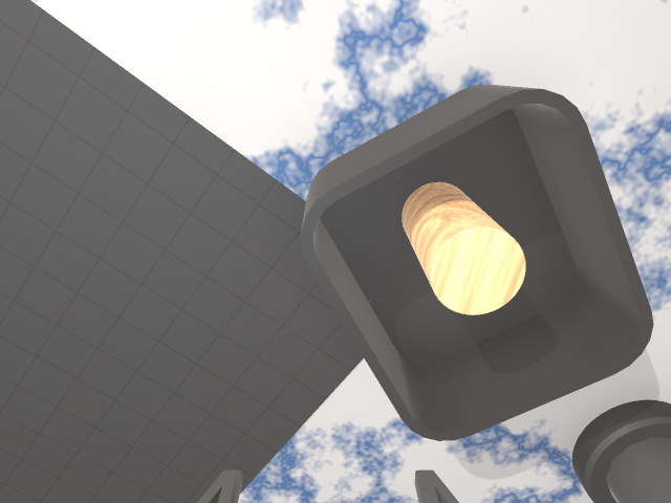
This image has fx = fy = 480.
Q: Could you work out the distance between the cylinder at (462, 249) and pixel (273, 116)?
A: The cylinder at (462, 249) and pixel (273, 116) are 133 millimeters apart.
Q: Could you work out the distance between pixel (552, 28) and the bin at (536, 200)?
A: Pixel (552, 28) and the bin at (536, 200) are 92 millimeters apart.
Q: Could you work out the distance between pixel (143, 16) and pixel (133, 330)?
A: Pixel (143, 16) and pixel (133, 330) are 188 millimeters apart.
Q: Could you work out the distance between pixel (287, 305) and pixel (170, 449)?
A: Pixel (287, 305) and pixel (170, 449) are 145 millimeters apart.
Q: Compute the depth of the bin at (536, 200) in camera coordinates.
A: Looking through the camera, the bin at (536, 200) is about 284 millimeters away.
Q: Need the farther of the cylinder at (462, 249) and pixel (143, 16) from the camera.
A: Of the cylinder at (462, 249) and pixel (143, 16), the one farther from the camera is pixel (143, 16).
